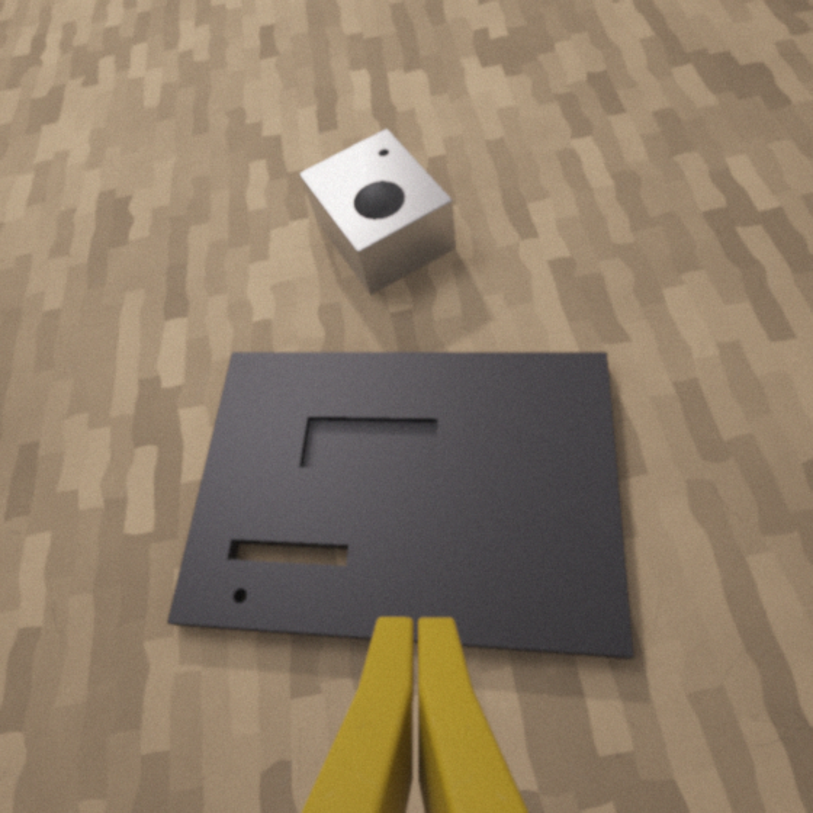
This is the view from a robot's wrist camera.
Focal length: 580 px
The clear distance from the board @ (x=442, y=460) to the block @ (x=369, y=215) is 4.1 centimetres.
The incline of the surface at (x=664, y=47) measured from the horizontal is 0°.
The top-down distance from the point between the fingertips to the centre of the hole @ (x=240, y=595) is 9.1 centimetres.
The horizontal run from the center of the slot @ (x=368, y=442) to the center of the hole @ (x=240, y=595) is 8.5 centimetres.
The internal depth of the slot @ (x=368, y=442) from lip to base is 0.5 centimetres.
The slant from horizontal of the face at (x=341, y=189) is 0°.
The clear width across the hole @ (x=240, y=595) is 0.6 centimetres.
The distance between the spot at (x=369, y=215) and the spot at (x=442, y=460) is 14.7 centimetres.
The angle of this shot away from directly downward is 27°.
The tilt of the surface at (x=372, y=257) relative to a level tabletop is 90°.
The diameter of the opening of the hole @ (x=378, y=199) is 2.8 centimetres.
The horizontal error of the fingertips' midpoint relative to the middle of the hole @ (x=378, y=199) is 22.1 centimetres.
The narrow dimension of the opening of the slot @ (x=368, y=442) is 2.6 centimetres.
